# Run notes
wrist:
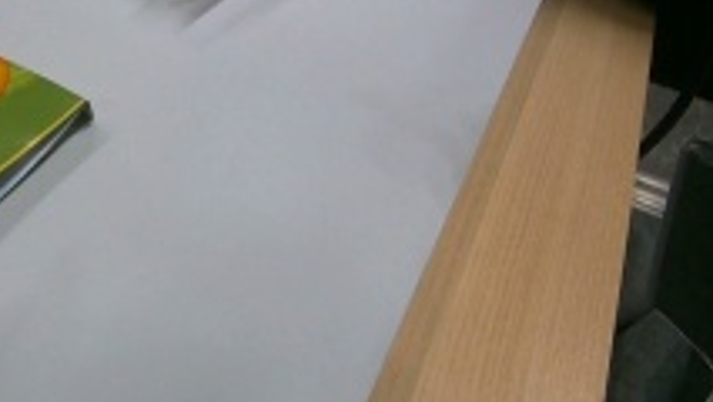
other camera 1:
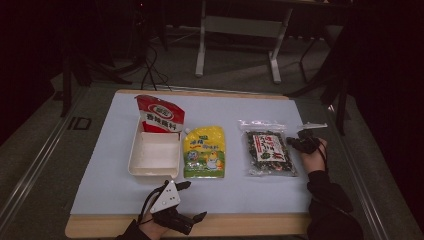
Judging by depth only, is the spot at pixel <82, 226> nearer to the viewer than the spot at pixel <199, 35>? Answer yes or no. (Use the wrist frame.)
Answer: yes
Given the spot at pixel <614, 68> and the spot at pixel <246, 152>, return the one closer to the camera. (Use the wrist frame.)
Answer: It looks like the spot at pixel <246, 152> is nearer.
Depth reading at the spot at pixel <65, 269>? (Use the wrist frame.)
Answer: Its depth is about 18.8 centimeters.
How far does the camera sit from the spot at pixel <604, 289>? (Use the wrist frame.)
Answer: I'd estimate 25.9 centimeters.
